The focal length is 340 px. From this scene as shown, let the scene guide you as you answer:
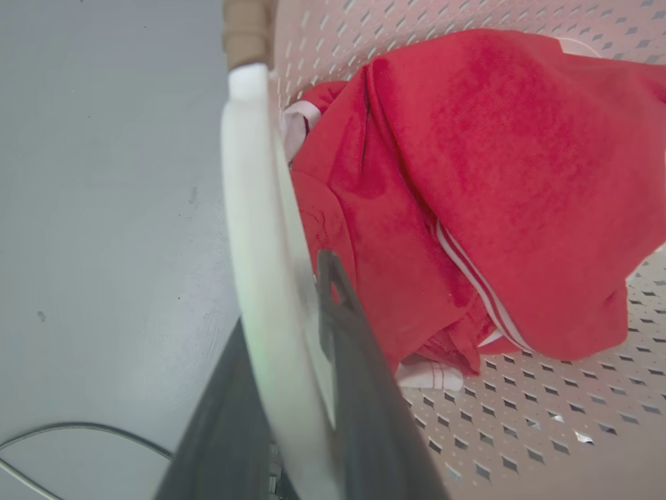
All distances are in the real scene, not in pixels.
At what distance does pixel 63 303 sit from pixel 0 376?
0.094 metres

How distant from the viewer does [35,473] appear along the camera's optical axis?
0.998ft

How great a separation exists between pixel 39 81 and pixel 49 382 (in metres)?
0.345

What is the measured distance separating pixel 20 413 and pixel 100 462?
9.1 cm

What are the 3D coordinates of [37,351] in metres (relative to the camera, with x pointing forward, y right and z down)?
(0.310, -0.289, 0.100)

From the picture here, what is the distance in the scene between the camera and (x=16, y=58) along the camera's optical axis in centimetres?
36.2

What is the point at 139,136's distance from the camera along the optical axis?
38.1cm

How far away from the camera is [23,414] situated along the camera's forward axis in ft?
0.986

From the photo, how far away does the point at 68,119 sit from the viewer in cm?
37.4

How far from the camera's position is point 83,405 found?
1.007 ft

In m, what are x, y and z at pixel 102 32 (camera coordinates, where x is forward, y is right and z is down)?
(0.371, -0.275, -0.259)

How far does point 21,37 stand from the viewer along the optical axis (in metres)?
0.360

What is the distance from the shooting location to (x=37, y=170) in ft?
1.224

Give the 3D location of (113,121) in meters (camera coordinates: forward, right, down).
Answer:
(0.379, -0.261, -0.152)

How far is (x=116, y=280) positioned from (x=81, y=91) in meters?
0.244

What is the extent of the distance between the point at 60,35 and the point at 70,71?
45mm

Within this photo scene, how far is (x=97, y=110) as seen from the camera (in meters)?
0.377
